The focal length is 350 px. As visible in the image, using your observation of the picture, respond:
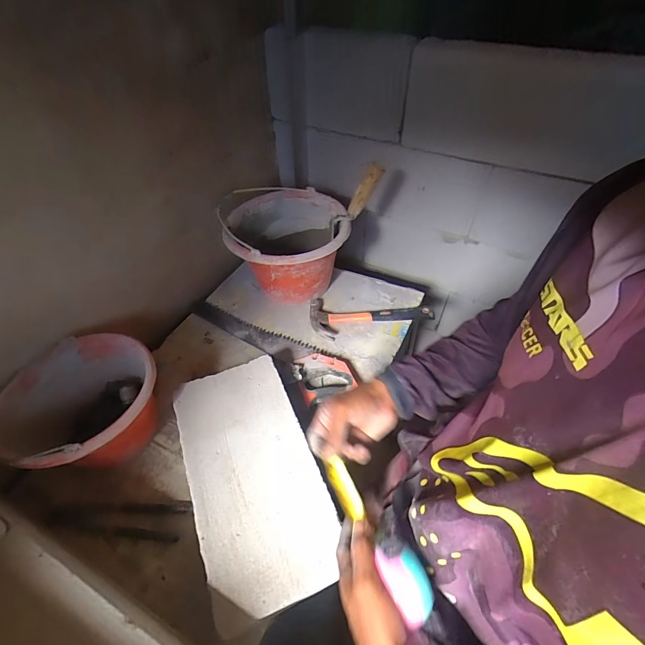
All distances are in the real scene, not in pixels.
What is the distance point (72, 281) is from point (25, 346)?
0.164 metres

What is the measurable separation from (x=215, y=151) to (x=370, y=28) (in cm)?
48.5

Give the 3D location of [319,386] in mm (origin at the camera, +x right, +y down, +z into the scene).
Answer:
(-7, 139, 757)

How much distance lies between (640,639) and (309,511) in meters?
0.410

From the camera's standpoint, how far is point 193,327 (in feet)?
2.911

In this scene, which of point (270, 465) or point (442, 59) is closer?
point (270, 465)

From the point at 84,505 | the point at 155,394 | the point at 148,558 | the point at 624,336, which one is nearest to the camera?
the point at 624,336

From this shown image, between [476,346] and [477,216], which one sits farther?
[477,216]

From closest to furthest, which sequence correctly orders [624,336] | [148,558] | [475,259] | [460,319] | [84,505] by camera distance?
[624,336] → [148,558] → [84,505] → [475,259] → [460,319]

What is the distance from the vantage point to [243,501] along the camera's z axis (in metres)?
0.539

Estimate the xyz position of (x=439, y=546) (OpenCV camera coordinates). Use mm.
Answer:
(115, 220, 342)

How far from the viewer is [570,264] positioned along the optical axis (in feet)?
0.852

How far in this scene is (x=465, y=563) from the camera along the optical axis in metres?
0.341

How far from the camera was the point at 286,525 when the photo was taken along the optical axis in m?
0.513

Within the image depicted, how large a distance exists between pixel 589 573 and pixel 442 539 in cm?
15.8

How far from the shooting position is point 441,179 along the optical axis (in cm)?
90.6

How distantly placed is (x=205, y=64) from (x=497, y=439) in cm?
88.1

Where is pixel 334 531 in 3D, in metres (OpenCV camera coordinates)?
(0.017, 0.302, 0.504)

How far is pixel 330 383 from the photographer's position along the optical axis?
75.7 cm

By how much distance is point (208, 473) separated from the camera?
56.9cm

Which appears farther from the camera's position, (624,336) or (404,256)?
(404,256)

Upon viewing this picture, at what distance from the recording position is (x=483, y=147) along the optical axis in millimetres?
829

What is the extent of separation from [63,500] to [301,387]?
0.474 m
